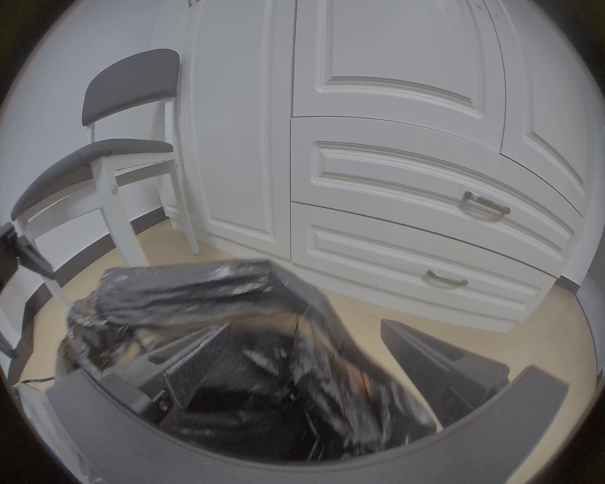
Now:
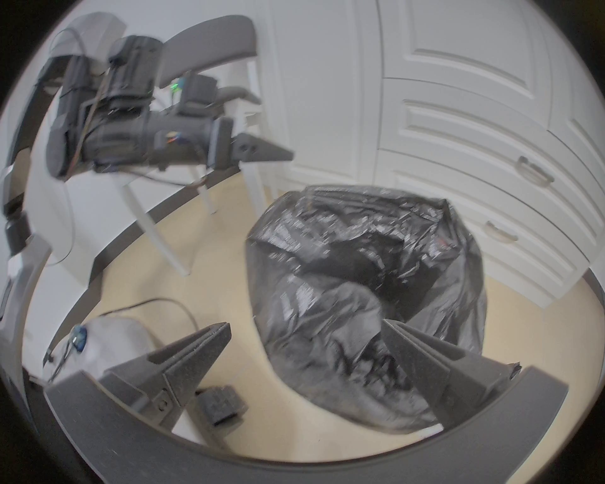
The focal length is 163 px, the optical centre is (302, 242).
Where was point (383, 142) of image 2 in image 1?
[296, 194]
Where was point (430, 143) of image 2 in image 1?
[349, 191]
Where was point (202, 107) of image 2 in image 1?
moved
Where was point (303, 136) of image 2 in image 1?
[217, 187]
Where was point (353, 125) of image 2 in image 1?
[263, 175]
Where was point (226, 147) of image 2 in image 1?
moved
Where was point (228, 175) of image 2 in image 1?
[156, 222]
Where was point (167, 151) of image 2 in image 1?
moved
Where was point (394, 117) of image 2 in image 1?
[305, 163]
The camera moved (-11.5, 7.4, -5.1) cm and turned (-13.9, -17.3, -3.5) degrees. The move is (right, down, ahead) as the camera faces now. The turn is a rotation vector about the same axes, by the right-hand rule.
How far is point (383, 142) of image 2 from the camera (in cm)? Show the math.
Same point in image 1: (296, 194)
Lens distortion: too large to triangulate
Estimated depth ≈ 36.2 cm
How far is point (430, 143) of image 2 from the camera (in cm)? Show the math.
Same point in image 1: (349, 191)
Lens distortion: too large to triangulate
Estimated depth ≈ 28.5 cm
